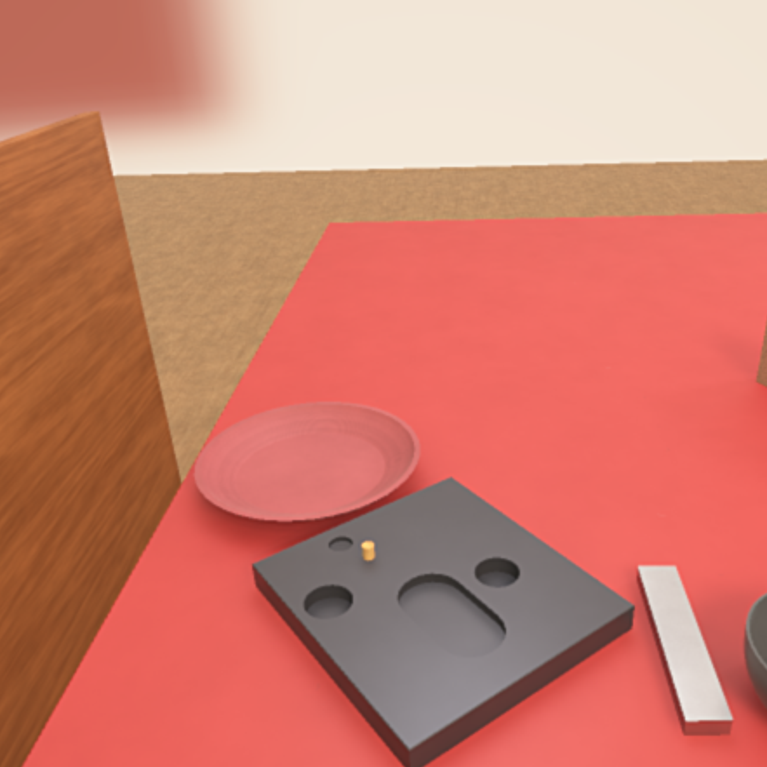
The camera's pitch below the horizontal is 26 deg.
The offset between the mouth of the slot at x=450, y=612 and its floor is 0.6 cm.
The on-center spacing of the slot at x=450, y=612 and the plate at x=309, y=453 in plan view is 19.4 cm.
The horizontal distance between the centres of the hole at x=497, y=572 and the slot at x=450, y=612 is 4.2 cm.
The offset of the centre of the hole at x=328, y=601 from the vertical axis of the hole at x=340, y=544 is 5.1 cm.
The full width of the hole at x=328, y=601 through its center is 2.8 cm.
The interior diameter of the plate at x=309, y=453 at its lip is 15.3 cm.
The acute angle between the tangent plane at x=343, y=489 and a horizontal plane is 0 deg.
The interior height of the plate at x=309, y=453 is 1.4 cm.
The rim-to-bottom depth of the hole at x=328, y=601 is 0.9 cm.
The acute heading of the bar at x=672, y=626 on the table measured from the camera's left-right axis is 85 deg.
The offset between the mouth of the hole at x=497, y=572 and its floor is 1.1 cm.
